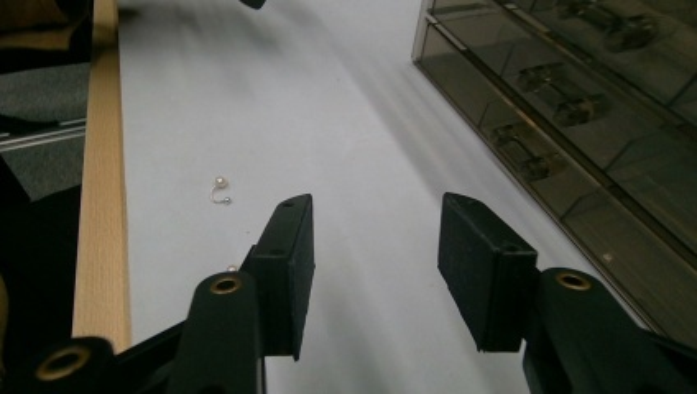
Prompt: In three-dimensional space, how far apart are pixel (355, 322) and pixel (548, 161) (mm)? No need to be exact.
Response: 117mm

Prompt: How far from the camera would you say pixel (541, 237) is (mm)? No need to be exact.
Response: 173mm

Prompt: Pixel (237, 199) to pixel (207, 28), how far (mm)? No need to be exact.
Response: 176mm

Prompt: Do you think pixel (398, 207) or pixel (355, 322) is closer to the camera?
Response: pixel (355, 322)

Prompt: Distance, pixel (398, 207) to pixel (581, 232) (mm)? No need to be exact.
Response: 84mm

